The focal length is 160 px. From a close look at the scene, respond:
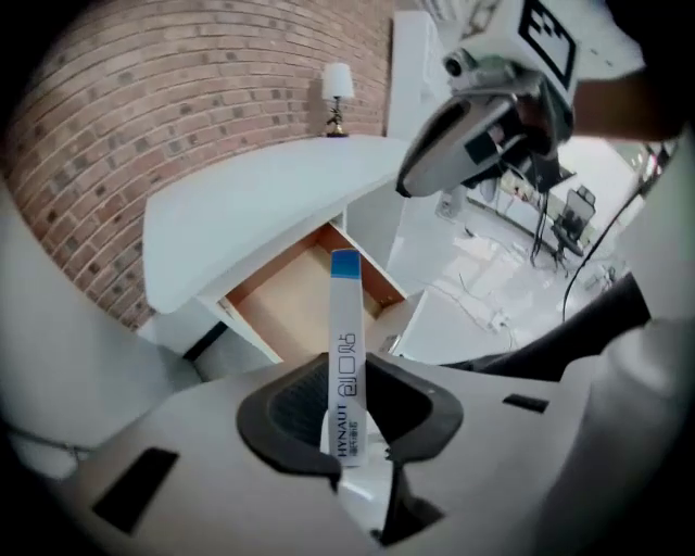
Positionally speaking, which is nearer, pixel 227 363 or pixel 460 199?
pixel 227 363

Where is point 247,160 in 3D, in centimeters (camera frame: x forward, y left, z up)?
(38.7, 29.8, 36.1)

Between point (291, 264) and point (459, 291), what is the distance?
1.164m

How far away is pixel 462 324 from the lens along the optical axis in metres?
0.906

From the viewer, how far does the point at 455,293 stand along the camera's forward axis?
1.032m

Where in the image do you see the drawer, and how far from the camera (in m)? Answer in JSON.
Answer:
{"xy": [304, 290], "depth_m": 0.390}

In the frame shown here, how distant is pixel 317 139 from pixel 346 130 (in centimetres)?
36.0

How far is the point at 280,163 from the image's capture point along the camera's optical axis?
33.7cm

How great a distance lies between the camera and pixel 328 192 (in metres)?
0.230

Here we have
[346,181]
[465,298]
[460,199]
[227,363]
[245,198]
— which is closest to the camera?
[245,198]

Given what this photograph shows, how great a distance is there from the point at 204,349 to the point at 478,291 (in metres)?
1.876

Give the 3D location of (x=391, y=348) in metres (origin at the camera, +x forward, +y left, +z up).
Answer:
(0.270, -0.081, -0.123)

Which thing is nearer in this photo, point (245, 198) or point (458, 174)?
point (458, 174)

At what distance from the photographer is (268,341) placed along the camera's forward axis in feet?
1.062

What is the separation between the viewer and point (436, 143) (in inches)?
3.86

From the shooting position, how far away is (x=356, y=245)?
38.2 cm

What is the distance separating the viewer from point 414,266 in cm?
116.3

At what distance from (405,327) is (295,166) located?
1.341 ft
